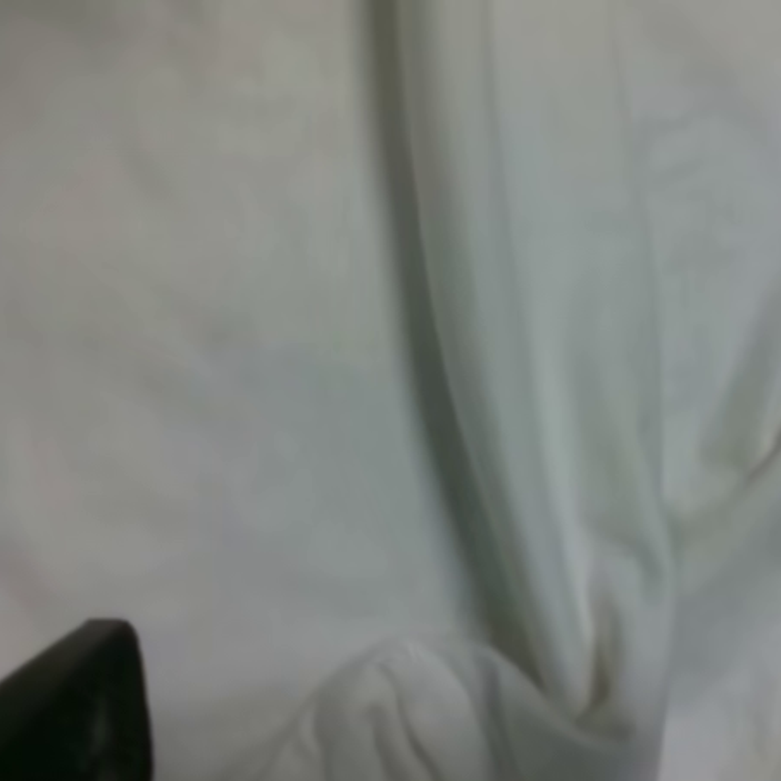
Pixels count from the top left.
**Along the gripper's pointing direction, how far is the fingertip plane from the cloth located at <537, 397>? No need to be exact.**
12 centimeters.

